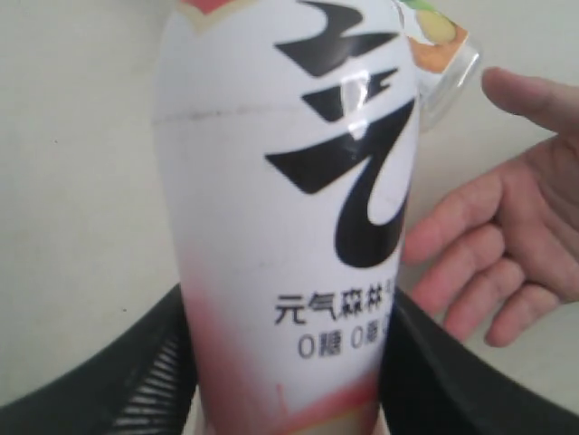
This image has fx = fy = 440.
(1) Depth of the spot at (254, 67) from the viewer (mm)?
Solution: 84 millimeters
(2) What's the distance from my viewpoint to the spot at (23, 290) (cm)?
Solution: 27.5 centimeters
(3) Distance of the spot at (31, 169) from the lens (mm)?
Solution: 279 millimeters
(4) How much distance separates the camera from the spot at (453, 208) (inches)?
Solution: 8.4 inches
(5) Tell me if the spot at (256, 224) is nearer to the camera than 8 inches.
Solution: yep
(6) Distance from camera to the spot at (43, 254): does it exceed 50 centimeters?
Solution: nope
